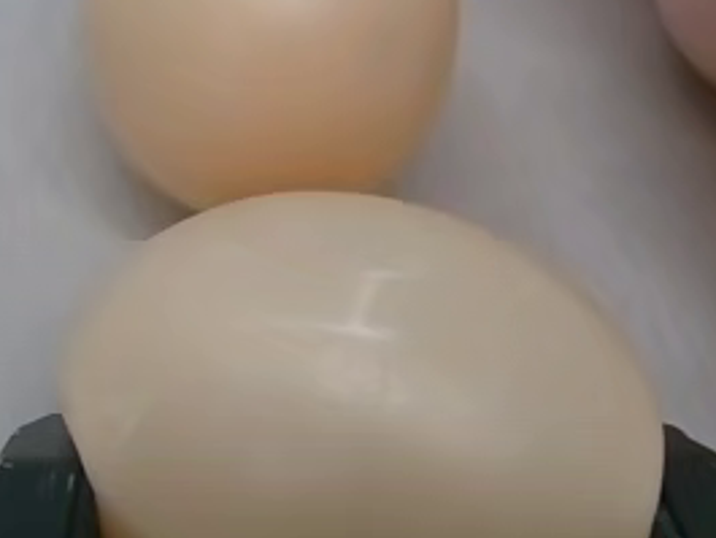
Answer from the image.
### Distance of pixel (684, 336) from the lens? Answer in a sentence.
It's about 4.8 inches away.

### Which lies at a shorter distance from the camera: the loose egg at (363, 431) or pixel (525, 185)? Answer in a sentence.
The loose egg at (363, 431) is closer to the camera.

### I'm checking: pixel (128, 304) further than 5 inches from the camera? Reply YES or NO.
NO

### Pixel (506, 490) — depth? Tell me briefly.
2.9 inches from the camera.

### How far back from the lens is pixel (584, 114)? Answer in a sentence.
It's 5.5 inches away.

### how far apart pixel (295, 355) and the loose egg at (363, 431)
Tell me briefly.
0.3 inches or so.

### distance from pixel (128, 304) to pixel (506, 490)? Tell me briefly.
About 1.3 inches, straight-line.

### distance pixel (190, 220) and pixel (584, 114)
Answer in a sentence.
I'd say 2.5 inches.

